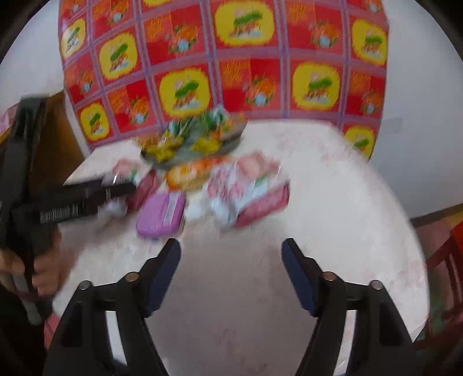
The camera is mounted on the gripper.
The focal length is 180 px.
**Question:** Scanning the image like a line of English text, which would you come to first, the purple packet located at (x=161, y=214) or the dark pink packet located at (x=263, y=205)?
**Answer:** the purple packet

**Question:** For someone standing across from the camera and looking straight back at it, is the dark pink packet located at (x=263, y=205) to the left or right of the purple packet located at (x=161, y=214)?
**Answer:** left

